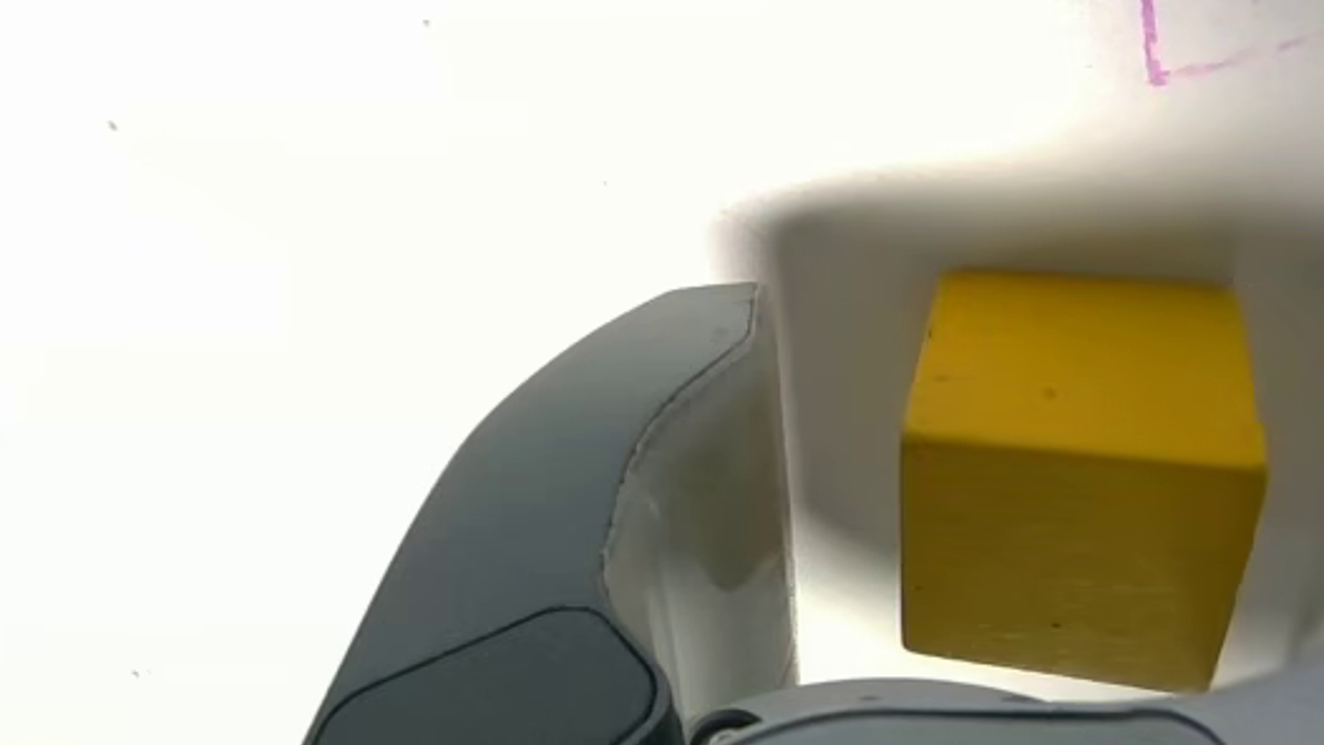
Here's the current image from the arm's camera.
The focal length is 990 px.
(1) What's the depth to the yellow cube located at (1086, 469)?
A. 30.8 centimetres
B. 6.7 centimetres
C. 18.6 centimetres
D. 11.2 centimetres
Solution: D
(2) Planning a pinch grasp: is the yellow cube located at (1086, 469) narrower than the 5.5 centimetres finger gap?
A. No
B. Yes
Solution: B
